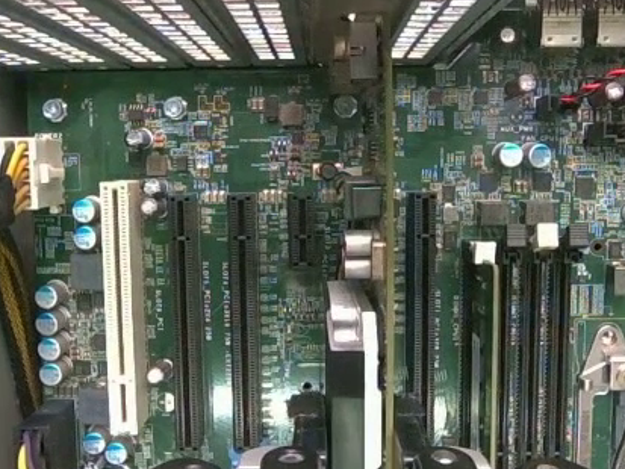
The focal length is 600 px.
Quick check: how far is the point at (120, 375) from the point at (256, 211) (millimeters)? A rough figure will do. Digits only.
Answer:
72
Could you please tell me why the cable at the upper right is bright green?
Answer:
It isn't green; it's red and black.
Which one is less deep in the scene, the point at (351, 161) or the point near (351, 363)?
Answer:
point near (351, 363)
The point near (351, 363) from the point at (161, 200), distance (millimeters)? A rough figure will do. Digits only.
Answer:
104
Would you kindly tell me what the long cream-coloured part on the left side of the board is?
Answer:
It is an expansion slot, labelled as a PCI slot.
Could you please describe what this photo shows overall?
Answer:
The photo looks into an open computer case, with a green circuit board covered in small electronic components. Several long expansion slots run up and down the board, and an upright card is plugged in near the middle. Metal slats with bright gaps run along the top, and some cables are visible at the left edge and upper right.
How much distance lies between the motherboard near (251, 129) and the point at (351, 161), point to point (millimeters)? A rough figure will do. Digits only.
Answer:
36
